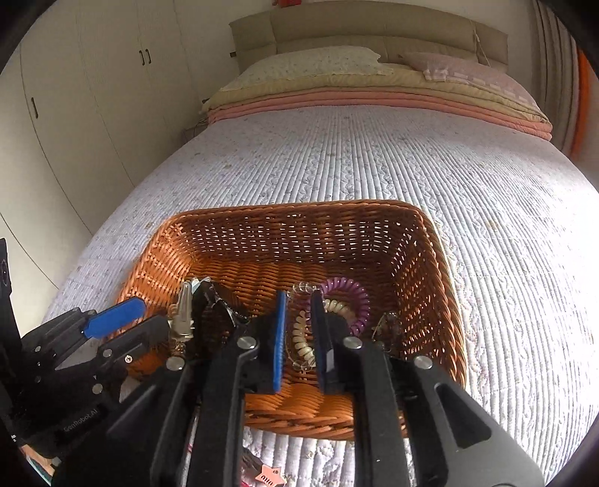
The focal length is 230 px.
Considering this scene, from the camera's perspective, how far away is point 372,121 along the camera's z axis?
0.603 metres

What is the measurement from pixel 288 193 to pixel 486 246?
0.309m

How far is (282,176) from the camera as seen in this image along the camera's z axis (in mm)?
409

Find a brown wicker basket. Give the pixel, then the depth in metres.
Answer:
(431, 270), 0.153 metres

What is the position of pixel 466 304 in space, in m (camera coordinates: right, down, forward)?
(0.172, 0.062, 0.184)

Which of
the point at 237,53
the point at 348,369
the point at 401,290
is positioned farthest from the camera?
the point at 237,53

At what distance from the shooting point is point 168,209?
0.396m

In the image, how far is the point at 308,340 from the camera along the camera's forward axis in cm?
17.2

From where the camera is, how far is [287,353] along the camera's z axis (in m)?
0.171

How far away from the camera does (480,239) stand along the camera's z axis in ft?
0.782

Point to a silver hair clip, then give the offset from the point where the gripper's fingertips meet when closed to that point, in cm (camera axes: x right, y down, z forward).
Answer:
(181, 314), offset (-9.9, 2.3, 4.0)

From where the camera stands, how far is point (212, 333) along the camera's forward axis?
17.0 centimetres

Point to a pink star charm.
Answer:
[269, 475]

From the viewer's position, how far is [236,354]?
7.4 cm

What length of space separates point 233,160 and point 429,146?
470mm

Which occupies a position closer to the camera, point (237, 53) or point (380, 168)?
point (380, 168)

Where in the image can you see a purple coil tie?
(354, 299)

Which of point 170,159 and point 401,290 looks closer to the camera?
point 401,290

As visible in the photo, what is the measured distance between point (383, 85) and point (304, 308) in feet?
2.964

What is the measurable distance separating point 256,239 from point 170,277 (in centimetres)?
11.1

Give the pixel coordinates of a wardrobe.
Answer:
[93, 94]

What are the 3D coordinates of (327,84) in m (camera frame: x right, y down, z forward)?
(0.114, -0.631, 0.752)

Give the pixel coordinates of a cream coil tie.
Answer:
(300, 336)
